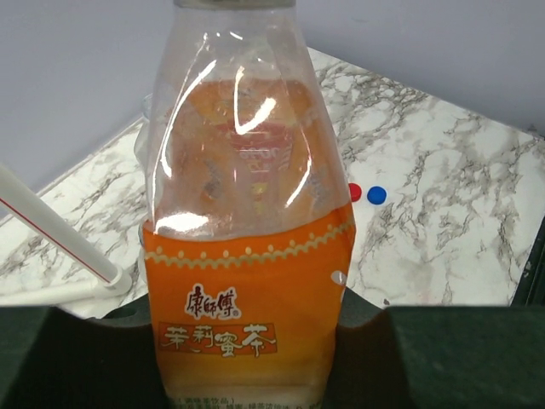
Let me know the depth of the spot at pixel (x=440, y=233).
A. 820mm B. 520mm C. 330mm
B
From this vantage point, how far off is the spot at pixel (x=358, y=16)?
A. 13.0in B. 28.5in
B
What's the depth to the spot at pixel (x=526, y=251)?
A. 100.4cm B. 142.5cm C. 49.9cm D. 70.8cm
C
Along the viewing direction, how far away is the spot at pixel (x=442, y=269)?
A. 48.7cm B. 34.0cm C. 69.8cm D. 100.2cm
A
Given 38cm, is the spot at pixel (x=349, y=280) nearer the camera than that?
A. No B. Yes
A
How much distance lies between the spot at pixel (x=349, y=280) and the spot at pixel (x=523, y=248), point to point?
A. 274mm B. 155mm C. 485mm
A
